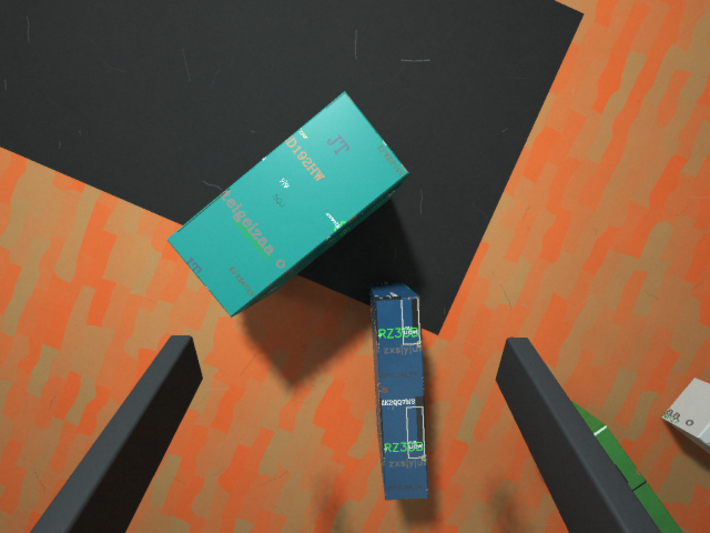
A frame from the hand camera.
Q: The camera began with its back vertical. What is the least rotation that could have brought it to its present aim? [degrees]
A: 86 degrees.
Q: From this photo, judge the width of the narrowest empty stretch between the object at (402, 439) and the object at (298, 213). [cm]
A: 4cm.
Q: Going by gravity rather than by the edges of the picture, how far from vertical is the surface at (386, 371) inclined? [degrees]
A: 90 degrees.
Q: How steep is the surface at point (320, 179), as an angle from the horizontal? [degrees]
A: 0 degrees.
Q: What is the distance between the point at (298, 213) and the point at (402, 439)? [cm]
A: 13cm.
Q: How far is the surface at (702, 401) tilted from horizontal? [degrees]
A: 90 degrees.
